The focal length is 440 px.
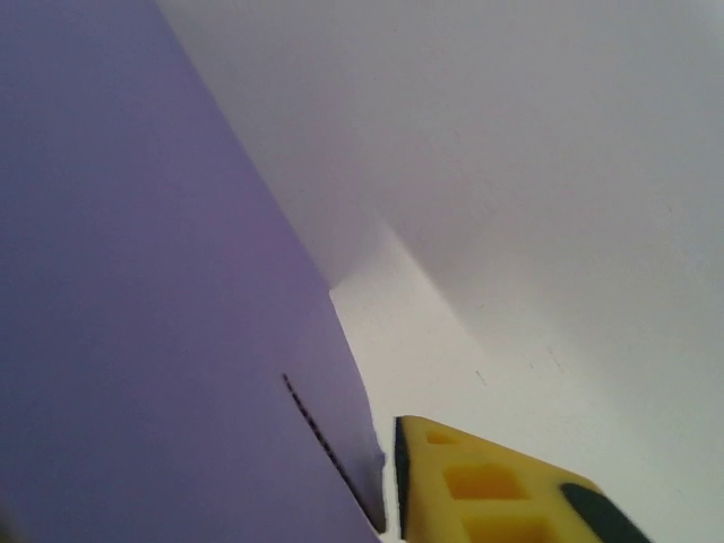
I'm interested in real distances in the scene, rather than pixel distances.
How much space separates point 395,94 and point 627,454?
0.625ft

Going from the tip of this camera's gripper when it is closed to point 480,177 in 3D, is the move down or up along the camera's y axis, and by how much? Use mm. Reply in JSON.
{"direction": "up", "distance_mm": 75}

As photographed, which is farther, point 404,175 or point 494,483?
point 404,175

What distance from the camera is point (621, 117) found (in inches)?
7.06

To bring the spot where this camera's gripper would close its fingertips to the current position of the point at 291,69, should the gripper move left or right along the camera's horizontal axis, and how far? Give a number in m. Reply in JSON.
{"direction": "left", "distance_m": 0.032}

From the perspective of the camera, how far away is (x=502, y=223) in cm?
18.9

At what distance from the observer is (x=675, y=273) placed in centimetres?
18.6

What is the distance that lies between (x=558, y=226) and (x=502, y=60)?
0.239 ft

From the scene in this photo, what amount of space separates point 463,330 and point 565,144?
0.090 m

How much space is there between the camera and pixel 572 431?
7.85 inches

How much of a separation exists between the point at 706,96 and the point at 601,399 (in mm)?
133

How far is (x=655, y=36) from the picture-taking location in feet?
0.572

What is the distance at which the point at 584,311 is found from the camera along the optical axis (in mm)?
192

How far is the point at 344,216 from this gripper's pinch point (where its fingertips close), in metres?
0.117

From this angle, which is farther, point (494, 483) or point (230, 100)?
point (230, 100)

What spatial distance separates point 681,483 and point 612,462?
0.105ft

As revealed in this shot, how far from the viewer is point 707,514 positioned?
20.0 centimetres

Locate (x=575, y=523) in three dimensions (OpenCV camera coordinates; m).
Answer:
(0.026, 0.031, 0.054)

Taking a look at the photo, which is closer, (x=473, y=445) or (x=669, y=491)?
(x=473, y=445)

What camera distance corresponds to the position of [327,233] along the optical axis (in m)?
0.196

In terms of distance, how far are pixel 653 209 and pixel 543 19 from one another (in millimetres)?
90

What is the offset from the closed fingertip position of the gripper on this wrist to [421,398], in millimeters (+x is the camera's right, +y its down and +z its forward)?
(25, 23, 110)

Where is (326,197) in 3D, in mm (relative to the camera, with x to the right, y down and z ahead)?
(-17, -32, 194)

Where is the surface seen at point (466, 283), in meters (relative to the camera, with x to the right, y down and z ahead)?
(0.045, 0.006, 0.194)

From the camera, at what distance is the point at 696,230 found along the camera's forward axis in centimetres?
18.3
